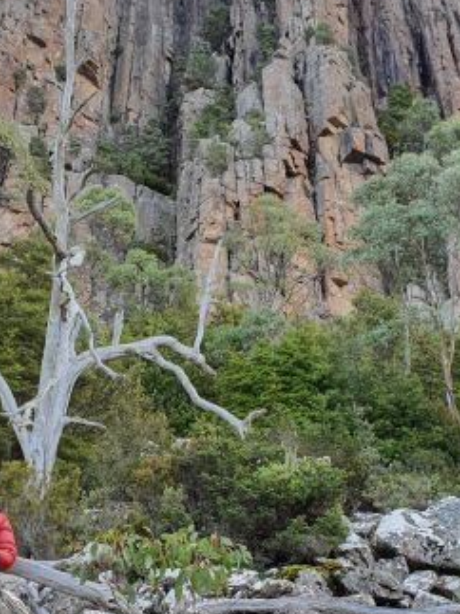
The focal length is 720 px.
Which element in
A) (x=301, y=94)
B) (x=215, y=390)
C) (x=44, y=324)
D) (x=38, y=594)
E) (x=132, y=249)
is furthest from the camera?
(x=301, y=94)

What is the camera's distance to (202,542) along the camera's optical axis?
4.10m

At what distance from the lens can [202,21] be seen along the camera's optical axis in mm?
65583

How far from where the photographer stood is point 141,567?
4427 mm

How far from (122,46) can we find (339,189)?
26.3 m

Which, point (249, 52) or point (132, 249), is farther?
point (249, 52)

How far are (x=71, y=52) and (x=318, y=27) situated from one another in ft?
148

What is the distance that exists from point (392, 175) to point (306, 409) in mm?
10105

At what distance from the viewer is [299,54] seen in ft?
178

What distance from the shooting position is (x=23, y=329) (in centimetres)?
1677

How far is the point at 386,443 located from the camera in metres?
18.2

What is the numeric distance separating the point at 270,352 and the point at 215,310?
30.6 ft

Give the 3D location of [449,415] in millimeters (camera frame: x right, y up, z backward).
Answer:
(5916, -2988, -20036)

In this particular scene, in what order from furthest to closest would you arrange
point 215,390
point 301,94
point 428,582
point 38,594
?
point 301,94
point 215,390
point 428,582
point 38,594

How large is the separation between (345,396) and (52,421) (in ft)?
35.3

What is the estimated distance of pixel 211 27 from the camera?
63781 mm

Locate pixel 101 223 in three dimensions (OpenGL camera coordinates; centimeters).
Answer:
(-684, 435, -3875)

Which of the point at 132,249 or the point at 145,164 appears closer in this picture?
the point at 132,249

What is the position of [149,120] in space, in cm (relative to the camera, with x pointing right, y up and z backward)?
(-636, 1417, -5771)

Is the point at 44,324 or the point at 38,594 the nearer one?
the point at 38,594

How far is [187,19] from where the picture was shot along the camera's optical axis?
6572 centimetres

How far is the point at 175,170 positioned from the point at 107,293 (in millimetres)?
22015

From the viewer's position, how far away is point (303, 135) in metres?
48.6
